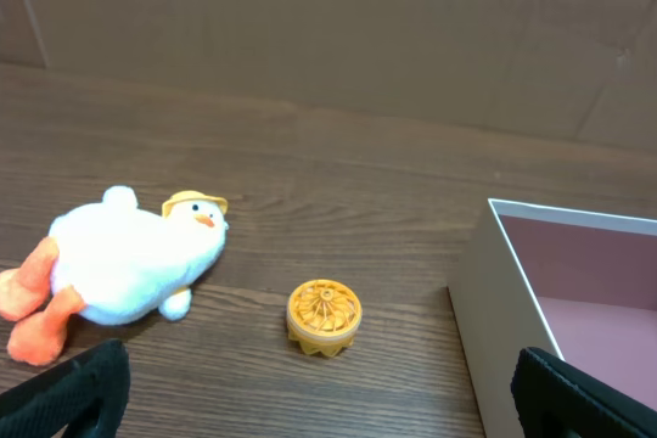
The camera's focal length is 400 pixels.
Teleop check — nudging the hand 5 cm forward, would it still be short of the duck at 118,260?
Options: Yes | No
Yes
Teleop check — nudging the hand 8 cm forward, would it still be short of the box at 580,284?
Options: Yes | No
Yes
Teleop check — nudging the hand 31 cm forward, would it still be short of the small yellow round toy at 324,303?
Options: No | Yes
No
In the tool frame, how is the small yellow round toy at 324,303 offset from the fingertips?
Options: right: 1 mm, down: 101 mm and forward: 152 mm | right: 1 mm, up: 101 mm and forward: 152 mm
right: 1 mm, down: 101 mm and forward: 152 mm
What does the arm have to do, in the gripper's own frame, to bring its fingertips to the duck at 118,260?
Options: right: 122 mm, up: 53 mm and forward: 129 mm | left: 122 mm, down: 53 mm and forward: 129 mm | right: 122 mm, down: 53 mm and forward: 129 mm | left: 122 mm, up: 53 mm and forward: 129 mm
left: 122 mm, down: 53 mm and forward: 129 mm
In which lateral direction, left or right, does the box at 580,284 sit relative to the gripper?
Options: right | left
right
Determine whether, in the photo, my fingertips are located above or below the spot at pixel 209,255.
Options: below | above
below
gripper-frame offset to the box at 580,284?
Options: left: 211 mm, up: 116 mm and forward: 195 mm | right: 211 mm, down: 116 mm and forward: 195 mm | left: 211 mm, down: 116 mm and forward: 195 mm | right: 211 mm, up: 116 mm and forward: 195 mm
right: 211 mm, down: 116 mm and forward: 195 mm
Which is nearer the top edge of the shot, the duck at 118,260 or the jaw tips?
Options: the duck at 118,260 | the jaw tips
the duck at 118,260
